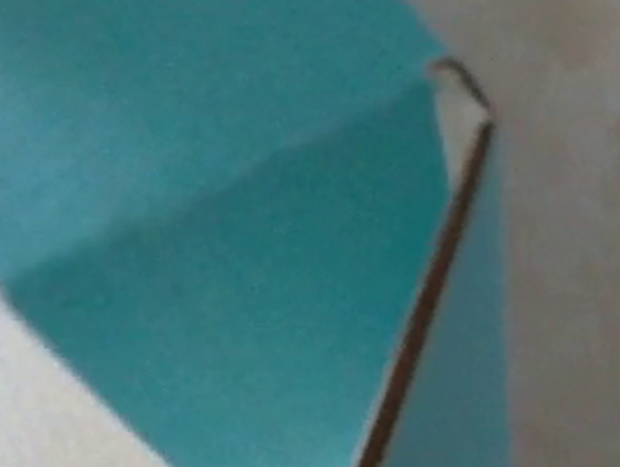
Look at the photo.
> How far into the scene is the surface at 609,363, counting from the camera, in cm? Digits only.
19.2
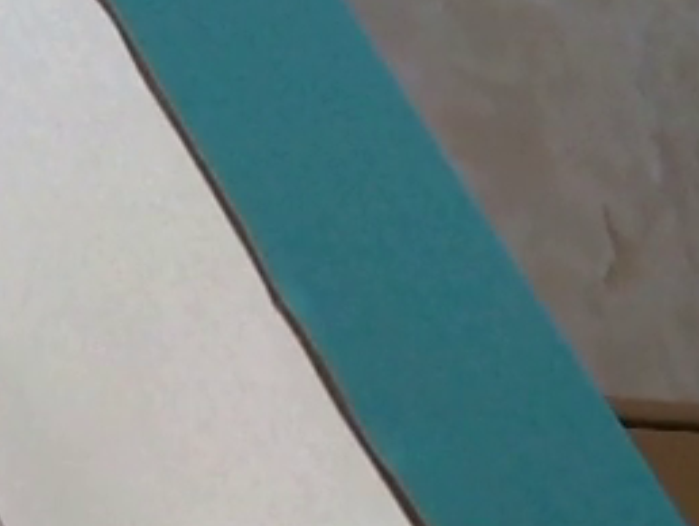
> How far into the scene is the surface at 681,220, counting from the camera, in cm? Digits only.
33.3
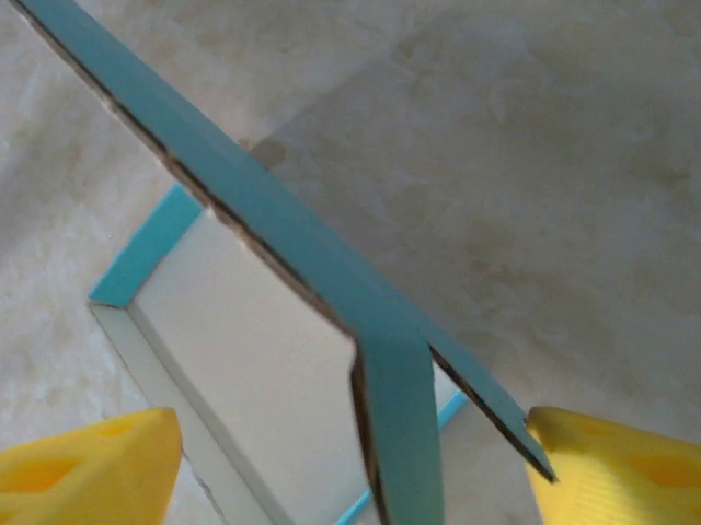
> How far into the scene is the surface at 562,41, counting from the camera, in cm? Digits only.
21.9
